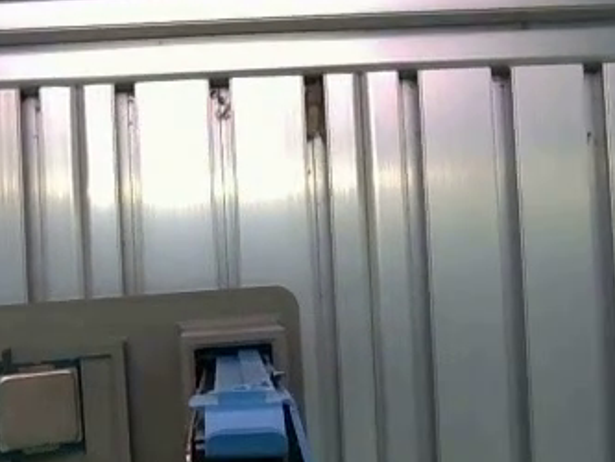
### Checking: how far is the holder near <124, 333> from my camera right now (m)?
About 0.290 meters.

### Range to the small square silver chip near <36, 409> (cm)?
About 27.4 centimeters.

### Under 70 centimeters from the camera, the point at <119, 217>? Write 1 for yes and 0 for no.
1

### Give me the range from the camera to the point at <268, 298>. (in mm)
About 300 millimeters.

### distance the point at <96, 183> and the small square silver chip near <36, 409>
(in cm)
About 9.5 centimeters.

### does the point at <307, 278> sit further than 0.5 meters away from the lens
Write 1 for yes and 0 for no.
0

